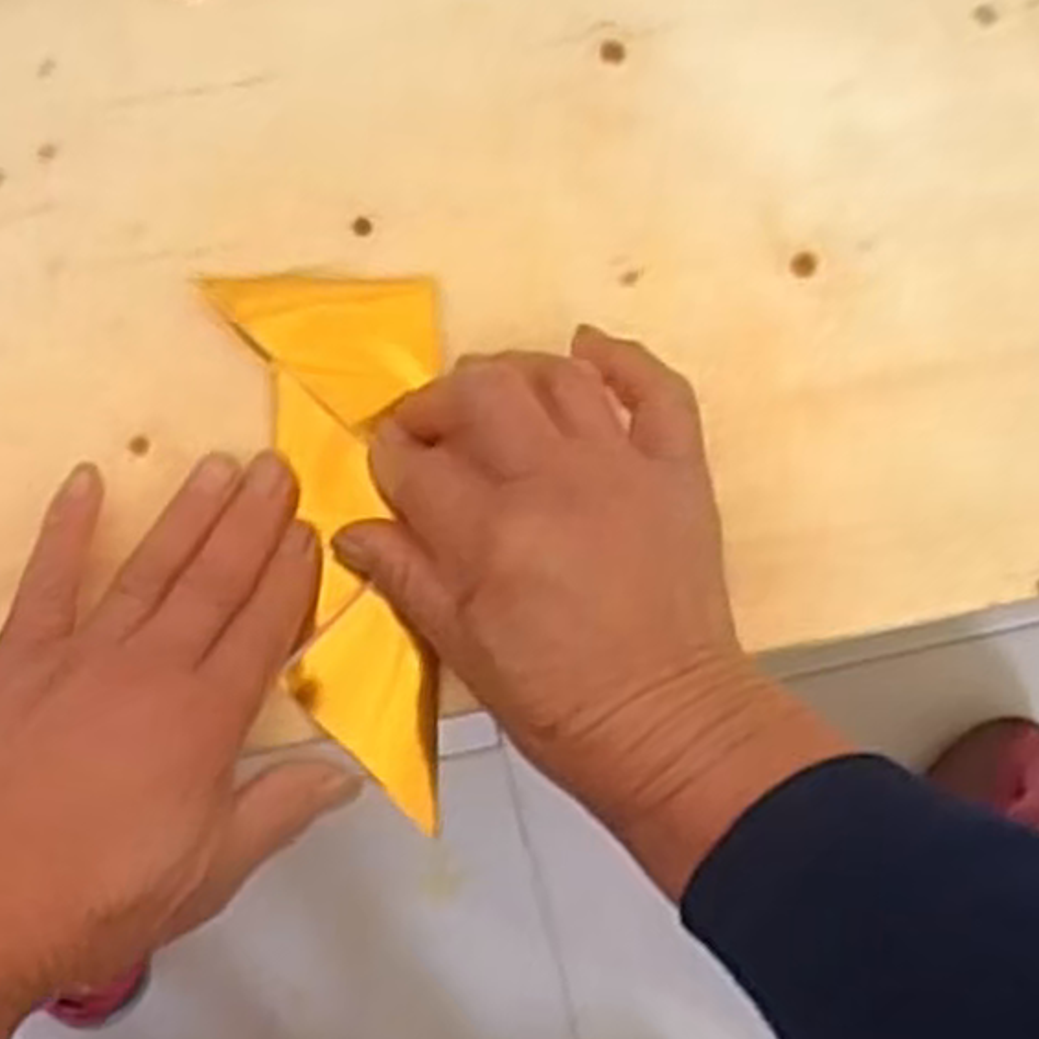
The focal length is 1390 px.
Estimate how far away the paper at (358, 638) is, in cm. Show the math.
Edge pixels: (421, 279), (421, 833)
Actual size ≈ 17.3 cm
Apparent size = 833 − 279 = 554 px
Distance from the camera = focal length × actual size ÷ apparent size = 1390 × 17.3 ÷ 554 = 43.4 cm
